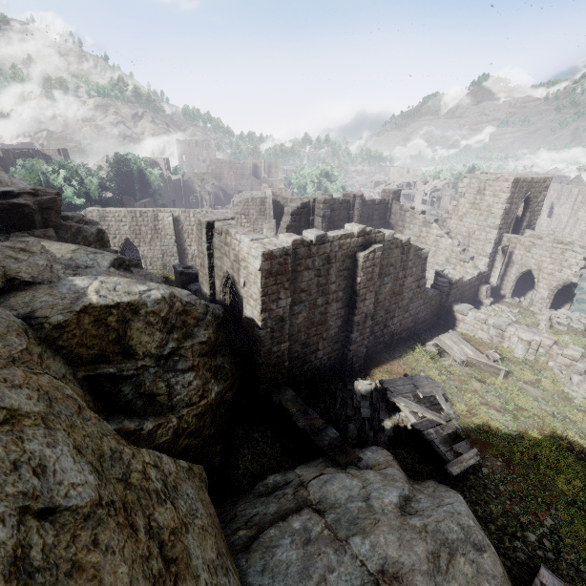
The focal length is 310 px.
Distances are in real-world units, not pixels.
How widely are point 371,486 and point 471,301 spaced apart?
19.5 m

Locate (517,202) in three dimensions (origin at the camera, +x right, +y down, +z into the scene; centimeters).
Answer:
(1881, -757, 2523)

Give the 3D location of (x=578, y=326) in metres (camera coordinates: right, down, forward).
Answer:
(20.16, 2.37, 21.30)

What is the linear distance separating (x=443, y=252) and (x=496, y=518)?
1978 cm

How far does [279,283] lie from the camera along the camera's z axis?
35.9ft

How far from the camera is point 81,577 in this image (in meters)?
3.35

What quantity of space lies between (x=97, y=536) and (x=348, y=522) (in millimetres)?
6148

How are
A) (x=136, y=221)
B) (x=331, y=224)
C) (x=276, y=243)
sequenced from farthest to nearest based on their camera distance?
(x=136, y=221) → (x=331, y=224) → (x=276, y=243)

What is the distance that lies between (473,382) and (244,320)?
11.9 meters

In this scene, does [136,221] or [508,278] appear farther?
[136,221]

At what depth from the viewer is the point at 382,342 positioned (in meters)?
17.5

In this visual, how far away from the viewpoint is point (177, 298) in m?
9.13

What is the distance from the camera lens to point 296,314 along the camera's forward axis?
1256cm

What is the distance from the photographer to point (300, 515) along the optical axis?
7.89m

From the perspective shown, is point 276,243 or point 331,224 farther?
point 331,224

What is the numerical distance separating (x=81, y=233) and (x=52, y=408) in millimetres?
14414

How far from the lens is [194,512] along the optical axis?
5.81m

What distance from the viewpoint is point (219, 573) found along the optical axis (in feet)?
17.9

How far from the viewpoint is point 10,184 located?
15.2 m

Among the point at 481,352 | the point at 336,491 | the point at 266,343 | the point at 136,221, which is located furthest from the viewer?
the point at 136,221

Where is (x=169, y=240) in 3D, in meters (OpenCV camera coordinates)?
(-12.31, -5.31, 30.54)

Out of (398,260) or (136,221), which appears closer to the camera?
(398,260)

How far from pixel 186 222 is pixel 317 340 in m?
22.0
